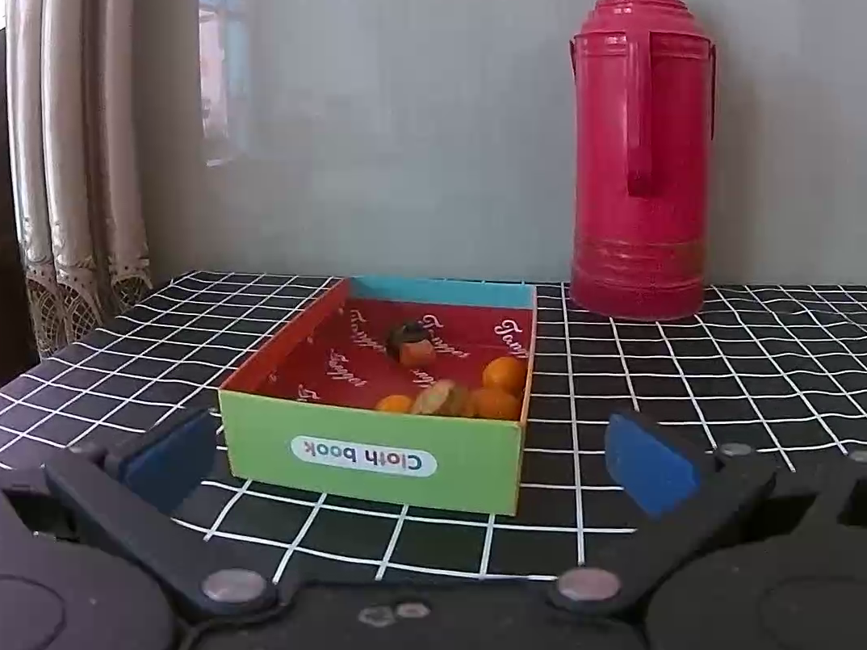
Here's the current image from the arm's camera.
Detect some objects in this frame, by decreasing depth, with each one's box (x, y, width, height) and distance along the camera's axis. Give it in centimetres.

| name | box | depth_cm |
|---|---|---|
| orange fruit | [482, 356, 45, 40] | 40.4 |
| orange fruit | [375, 393, 38, 20] | 35.5 |
| orange fruit | [470, 387, 51, 34] | 35.1 |
| green cardboard box | [220, 277, 316, 237] | 29.7 |

